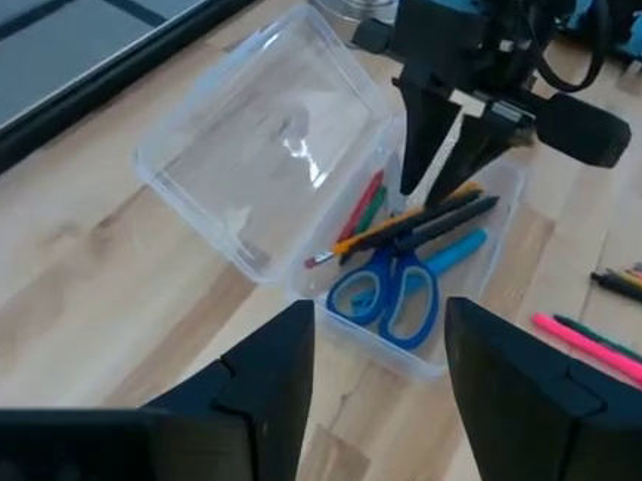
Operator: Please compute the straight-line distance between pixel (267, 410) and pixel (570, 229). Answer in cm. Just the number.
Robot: 41.9
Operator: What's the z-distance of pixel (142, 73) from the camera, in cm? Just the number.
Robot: 46.9
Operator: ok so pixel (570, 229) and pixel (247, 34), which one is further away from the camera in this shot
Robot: pixel (247, 34)
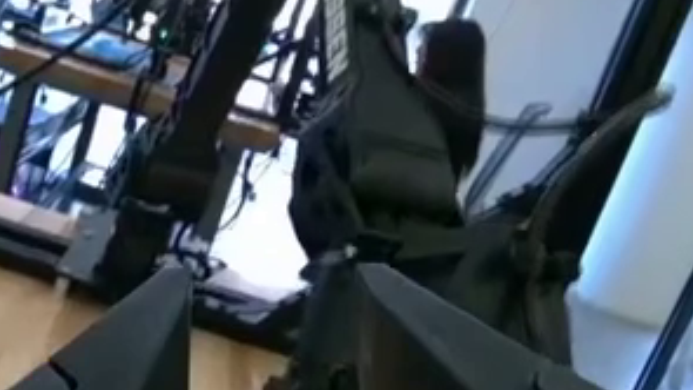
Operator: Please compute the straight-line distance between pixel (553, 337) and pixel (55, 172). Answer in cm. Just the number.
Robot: 283.2
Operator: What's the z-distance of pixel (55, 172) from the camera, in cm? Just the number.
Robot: 286.6
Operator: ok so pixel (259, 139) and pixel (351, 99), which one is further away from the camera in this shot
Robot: pixel (259, 139)
